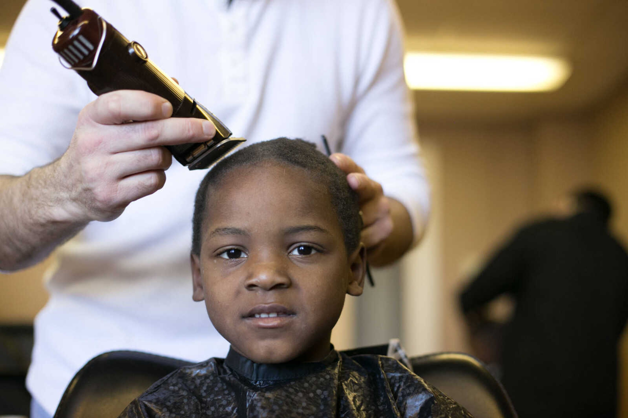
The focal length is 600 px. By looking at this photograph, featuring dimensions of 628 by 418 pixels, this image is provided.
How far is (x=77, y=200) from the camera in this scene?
0.88m

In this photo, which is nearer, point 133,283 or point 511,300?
point 133,283

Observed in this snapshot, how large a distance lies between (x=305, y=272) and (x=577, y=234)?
2416 millimetres

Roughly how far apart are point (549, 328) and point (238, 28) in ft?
7.64

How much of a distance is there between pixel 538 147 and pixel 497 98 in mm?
962

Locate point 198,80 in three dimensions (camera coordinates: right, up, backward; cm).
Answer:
(-23, 25, -119)

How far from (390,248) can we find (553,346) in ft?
6.63

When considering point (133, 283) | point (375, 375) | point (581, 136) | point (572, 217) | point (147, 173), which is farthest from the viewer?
point (581, 136)

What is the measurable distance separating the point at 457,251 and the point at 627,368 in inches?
68.1

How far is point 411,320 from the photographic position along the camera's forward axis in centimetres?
571

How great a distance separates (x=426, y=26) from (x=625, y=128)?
2.06 metres

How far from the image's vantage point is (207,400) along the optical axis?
0.95 metres

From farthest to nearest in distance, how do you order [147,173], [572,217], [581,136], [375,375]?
[581,136] → [572,217] → [375,375] → [147,173]

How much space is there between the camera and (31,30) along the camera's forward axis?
110 cm

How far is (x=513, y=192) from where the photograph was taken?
5.84m

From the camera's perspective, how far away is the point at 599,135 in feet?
17.8

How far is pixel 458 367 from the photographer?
1.04 metres

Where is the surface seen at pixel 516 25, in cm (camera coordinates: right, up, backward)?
(130, 118, -384)

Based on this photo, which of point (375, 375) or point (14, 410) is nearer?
point (375, 375)

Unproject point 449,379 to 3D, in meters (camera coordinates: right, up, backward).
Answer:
(0.23, -0.29, -1.03)

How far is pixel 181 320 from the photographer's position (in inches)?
46.2

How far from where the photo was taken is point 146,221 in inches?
45.8

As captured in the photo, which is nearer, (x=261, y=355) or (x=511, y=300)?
(x=261, y=355)
